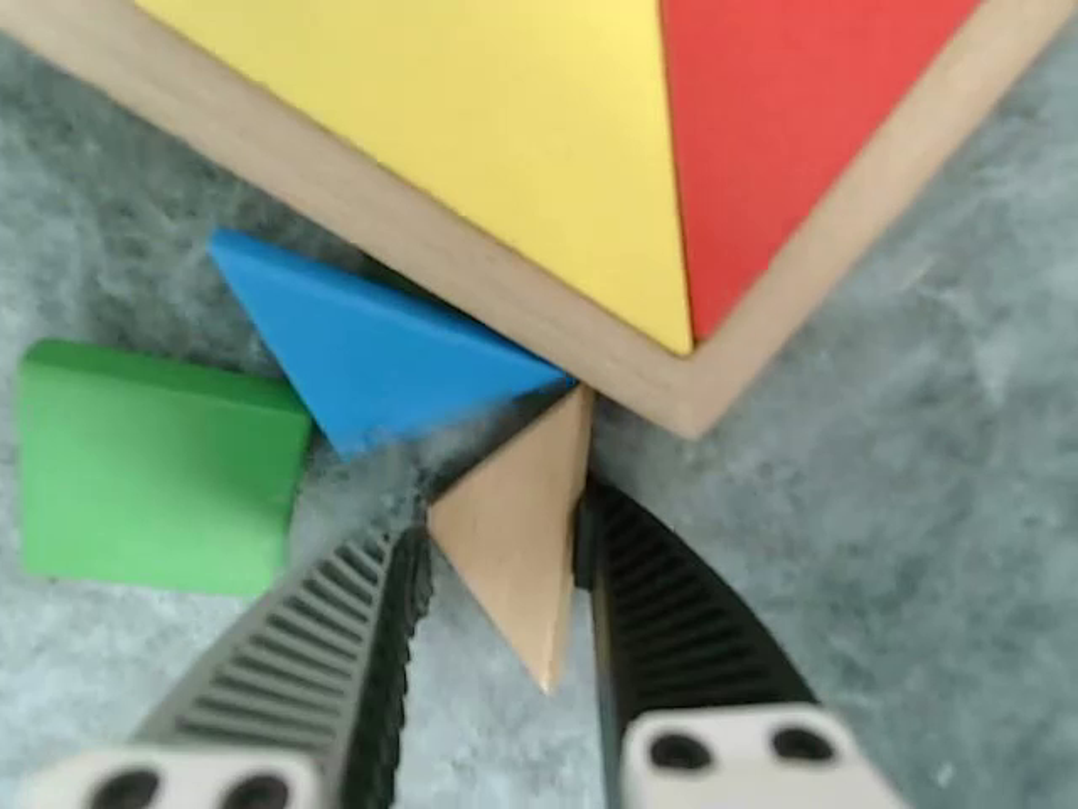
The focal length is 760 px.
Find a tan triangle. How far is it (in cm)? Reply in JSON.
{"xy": [514, 550], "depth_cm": 11.1}
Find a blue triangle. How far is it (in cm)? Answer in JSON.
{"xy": [378, 344], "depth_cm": 9.3}
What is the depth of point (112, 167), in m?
0.10
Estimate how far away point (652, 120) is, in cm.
8.0
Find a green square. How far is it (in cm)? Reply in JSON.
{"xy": [154, 464], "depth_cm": 9.7}
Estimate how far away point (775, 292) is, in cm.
9.1
